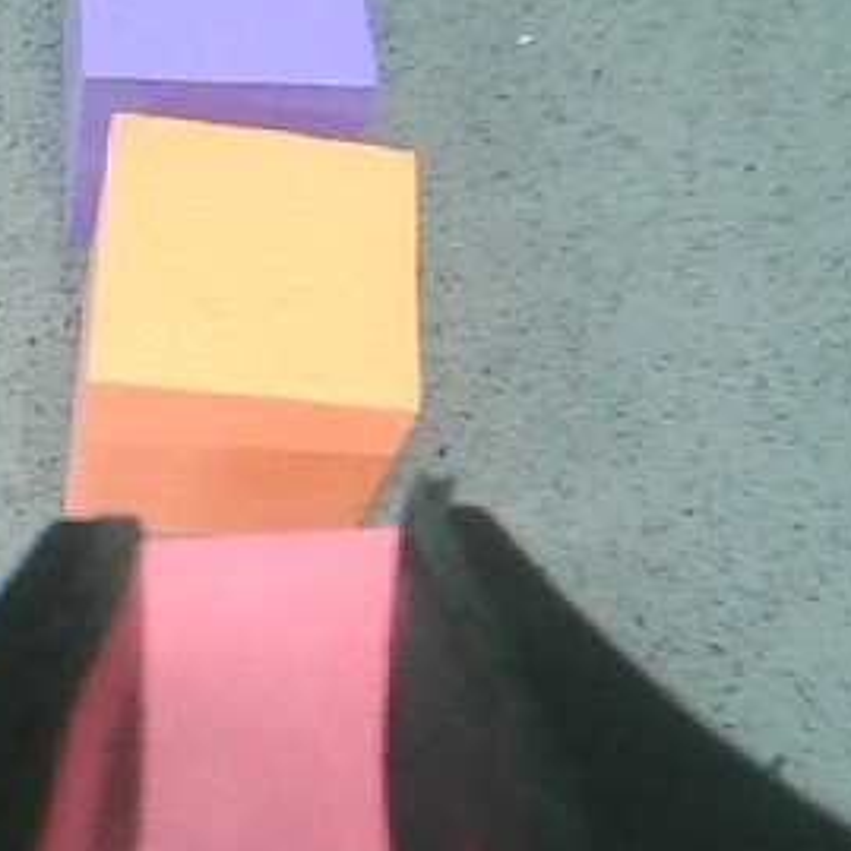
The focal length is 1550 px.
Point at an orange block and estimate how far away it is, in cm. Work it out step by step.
Position in the image: (251, 387)
Opposite edges: (88, 315), (415, 351)
Size in the image = sqrt((415 - 88)**2 + (351 - 315)**2) = 329 px
True size ~ 5.9 cm
Distance from the camera = focal length * true size / size in the image = 1550 * 5.9 / 329 = 27.8 cm
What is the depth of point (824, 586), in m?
0.334
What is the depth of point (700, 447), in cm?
34.9
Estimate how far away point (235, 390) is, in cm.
26.8
